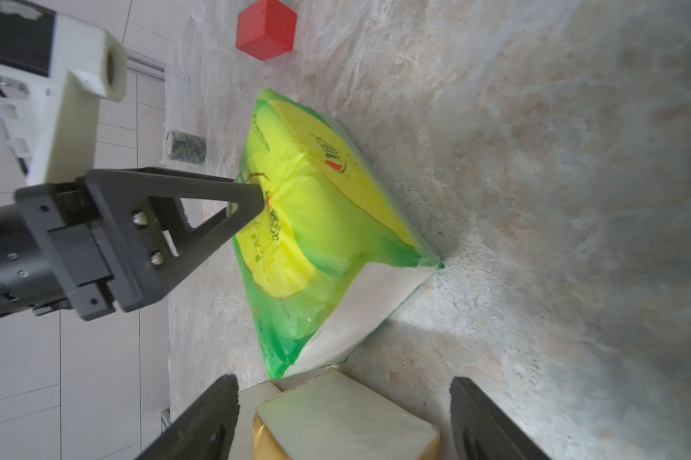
1. What's the camera depth reading for the small red block (inches)?
9.0 in
2. What planar move lines the claw up with the small red block, no forward motion (inches)?
Left 2.6 in; up 5.5 in
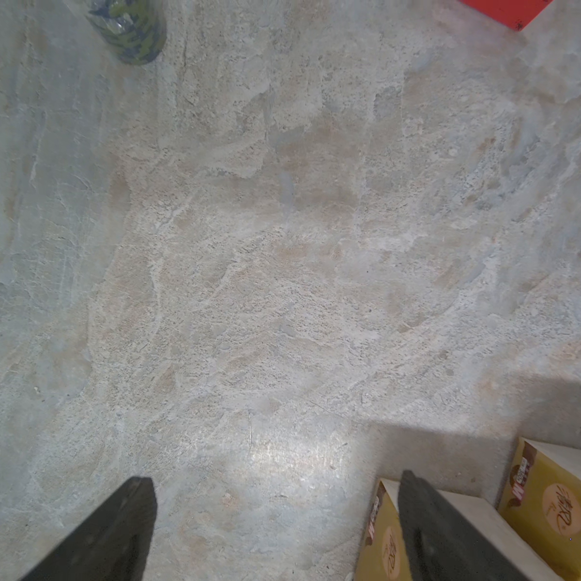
3. What's the camera depth reading for the red block (inches)?
7.7 in
4. What planar move lines the claw up with the red block, no forward motion (inches)?
Right 5.6 in; up 5.6 in
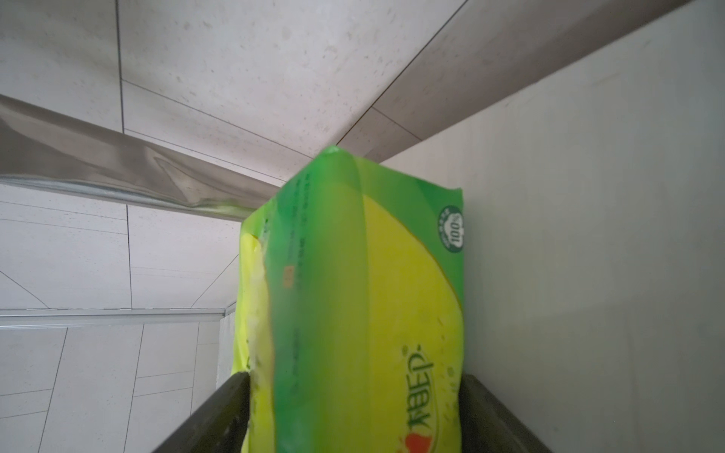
5. What's the camera depth reading for the straight green pack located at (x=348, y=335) (inches)?
2.6 in
6. What planar move lines the claw up with the straight green pack, no forward motion (inches)?
Left 0.0 in; up 1.5 in
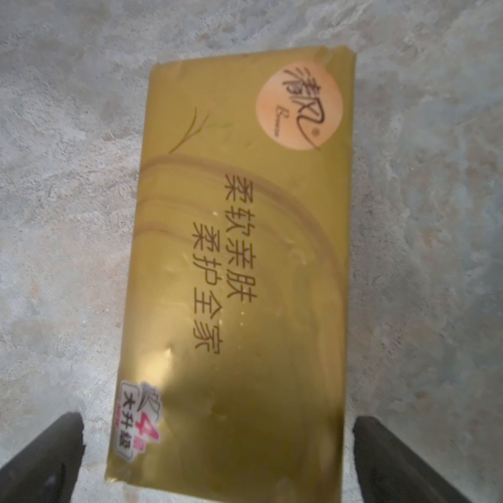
7. What's the camera depth reading for the gold tissue pack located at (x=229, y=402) (inches)?
3.7 in
8. What planar move lines the claw up with the gold tissue pack, no forward motion (inches)?
Right 0.2 in; up 0.3 in
